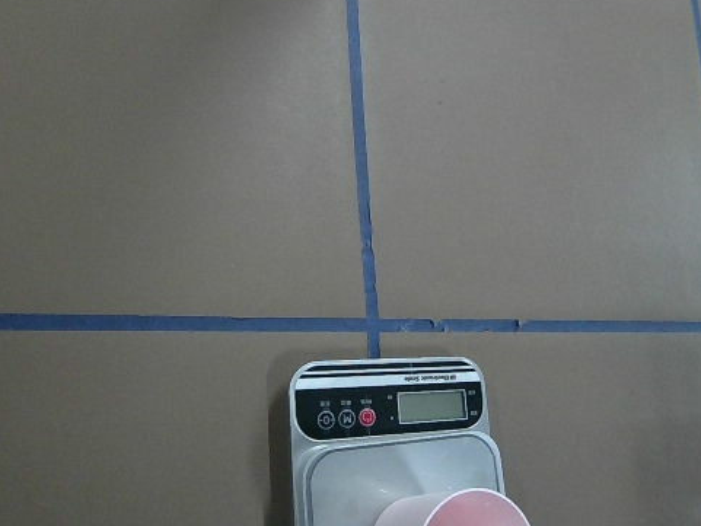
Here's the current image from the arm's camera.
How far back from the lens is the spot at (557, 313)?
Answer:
roughly 554mm
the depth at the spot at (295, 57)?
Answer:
roughly 517mm
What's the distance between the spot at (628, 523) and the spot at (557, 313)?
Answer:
roughly 178mm
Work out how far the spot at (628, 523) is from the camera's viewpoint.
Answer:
roughly 533mm
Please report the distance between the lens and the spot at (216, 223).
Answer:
roughly 466mm
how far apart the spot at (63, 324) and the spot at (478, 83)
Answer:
roughly 376mm
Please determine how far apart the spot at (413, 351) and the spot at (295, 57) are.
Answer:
roughly 238mm
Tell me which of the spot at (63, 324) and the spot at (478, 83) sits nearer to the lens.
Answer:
the spot at (63, 324)
